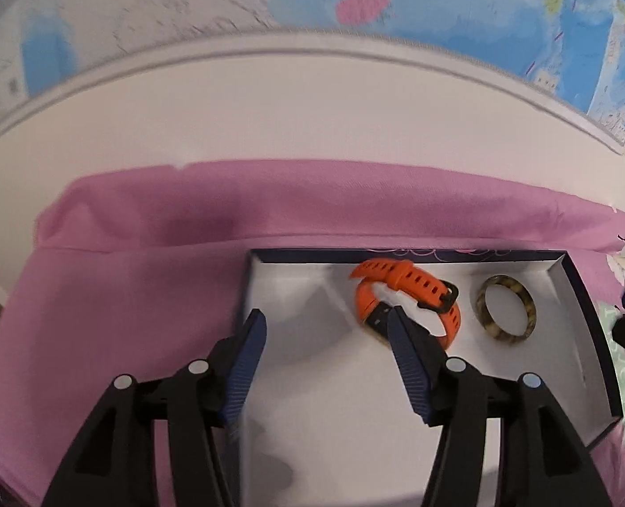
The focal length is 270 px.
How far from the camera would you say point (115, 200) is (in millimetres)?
221

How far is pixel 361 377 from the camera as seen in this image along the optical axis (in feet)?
0.502

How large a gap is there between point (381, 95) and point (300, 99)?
6.4 cm

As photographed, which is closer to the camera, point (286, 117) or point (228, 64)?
point (228, 64)

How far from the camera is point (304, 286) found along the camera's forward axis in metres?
0.191

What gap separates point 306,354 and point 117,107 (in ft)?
0.860

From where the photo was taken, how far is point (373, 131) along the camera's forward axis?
0.211m

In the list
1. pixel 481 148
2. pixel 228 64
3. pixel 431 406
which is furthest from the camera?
pixel 481 148

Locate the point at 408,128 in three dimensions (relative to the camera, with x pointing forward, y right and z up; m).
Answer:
(0.206, 0.081, 0.107)

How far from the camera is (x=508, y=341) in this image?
159 millimetres

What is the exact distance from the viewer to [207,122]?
0.658ft

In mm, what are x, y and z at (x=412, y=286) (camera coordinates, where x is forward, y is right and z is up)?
(127, 49, -17)

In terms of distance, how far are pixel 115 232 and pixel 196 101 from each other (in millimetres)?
155

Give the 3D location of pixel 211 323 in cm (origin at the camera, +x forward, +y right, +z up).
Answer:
(17.3, -6.9, -4.8)

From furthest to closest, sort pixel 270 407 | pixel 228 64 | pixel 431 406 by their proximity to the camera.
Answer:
pixel 228 64 → pixel 270 407 → pixel 431 406

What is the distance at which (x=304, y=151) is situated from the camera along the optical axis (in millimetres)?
226

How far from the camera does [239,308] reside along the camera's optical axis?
151mm

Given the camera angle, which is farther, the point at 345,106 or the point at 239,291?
the point at 345,106

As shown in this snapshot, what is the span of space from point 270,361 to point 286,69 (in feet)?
0.667

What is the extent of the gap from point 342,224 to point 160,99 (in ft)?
0.655

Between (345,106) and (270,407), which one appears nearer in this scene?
(270,407)

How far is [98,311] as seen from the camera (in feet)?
0.551

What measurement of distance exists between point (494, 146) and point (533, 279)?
136mm
